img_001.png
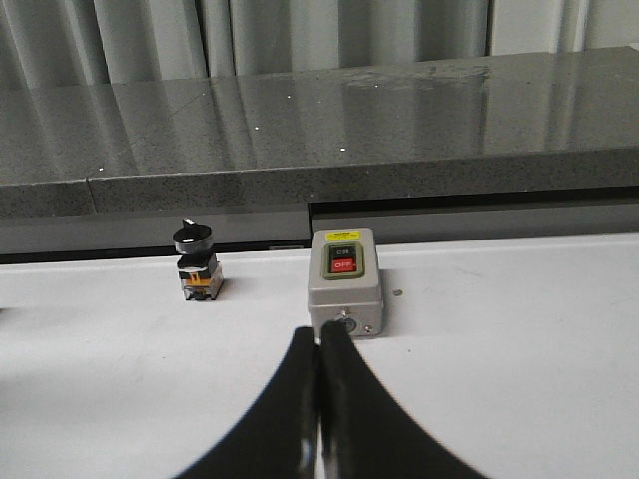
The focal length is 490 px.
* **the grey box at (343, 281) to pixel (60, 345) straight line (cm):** 24.8
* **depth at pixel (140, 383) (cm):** 37.1
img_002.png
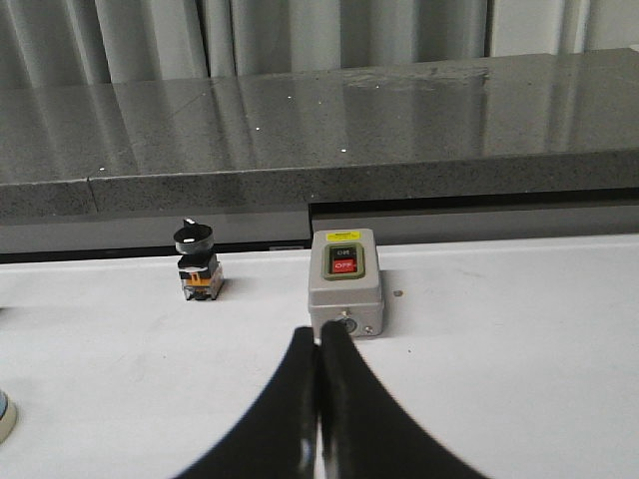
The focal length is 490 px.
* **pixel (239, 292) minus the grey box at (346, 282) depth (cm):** 9.0
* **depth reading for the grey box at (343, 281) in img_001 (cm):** 38.1
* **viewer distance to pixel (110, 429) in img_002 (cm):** 33.4
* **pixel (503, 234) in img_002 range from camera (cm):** 52.2
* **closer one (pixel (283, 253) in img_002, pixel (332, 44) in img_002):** pixel (283, 253) in img_002
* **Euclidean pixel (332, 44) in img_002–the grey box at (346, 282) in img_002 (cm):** 77.7
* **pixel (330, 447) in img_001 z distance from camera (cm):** 8.5
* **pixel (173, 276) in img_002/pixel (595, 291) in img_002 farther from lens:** pixel (173, 276) in img_002
